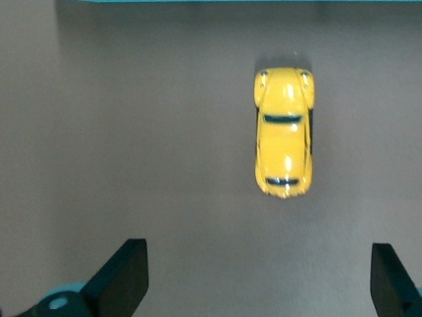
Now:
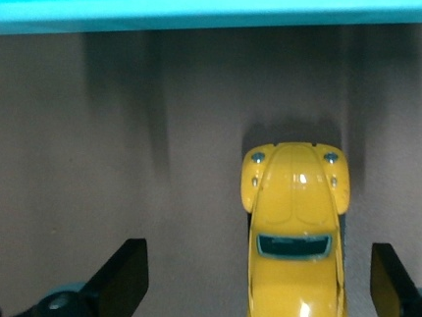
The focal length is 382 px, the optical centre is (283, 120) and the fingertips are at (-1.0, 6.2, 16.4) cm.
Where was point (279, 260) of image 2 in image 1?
[274, 125]
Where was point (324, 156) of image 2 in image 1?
[301, 74]
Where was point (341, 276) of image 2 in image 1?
[308, 140]
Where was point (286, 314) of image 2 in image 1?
[277, 154]
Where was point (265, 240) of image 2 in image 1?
[267, 117]
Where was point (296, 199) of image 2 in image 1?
[285, 96]
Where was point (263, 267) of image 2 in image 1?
[266, 129]
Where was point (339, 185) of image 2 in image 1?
[308, 90]
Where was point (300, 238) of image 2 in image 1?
[286, 116]
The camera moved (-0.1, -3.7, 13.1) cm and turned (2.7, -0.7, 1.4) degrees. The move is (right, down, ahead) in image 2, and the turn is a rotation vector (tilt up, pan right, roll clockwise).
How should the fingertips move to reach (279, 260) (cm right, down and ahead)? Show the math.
Same point in image 1: (274, 125)
Lens distortion: small
Corrected for the turn = (274, 125) rotated by (-2.7, 0.7, -1.4) degrees = (279, 143)
Disparity in y = 143 − 260 = -117 px
Pixels from centre = 143 − 120 = 23 px
Depth = (focal length × move down − pixels from centre × move ahead) / disparity = (382 × (-3.7) − 23 × 13.1) / (-117) = (-1413.4 − 301.3) / (-117) = -1714.7 / (-117) = 14.7 cm
Right of the camera = (x − centre x) × depth / focal length = (279 − 283) × 14.7 / 382 = -0.2 cm
Down from the camera = (y − centre y) × depth / focal length = (260 − 120) × 14.7 / 382 = 5.4 cm
From the fingertips = (right, down, depth) − fingertips = (-0.2, 5.4, 14.7) − (-1.0, 6.2, 16.4) = (0.8, -0.8, -1.7) cm
Between the fingers? yes
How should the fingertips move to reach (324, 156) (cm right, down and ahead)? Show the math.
Same point in image 1: (301, 74)
Lens distortion: small
Corrected for the turn = (301, 74) rotated by (-2.7, 0.7, -1.4) degrees = (305, 92)
Disparity in y = 92 − 156 = -64 px
Pixels from centre = 92 − 120 = -28 px
Depth = (focal length × move down − pixels from centre × move ahead) / disparity = (382 × (-3.7) − (-28) × 13.1) / (-64) = (-1413.4 − (-366.8)) / (-64) = -1046.6 / (-64) = 16.4 cm
Right of the camera = (x − centre x) × depth / focal length = (324 − 283) × 16.4 / 382 = 1.8 cm
Down from the camera = (y − centre y) × depth / focal length = (156 − 120) × 16.4 / 382 = 1.5 cm
From the fingertips = (right, down, depth) − fingertips = (1.8, 1.5, 16.4) − (-1.0, 6.2, 16.4) = (2.8, -4.7, 0.0) cm
Between the fingers? no
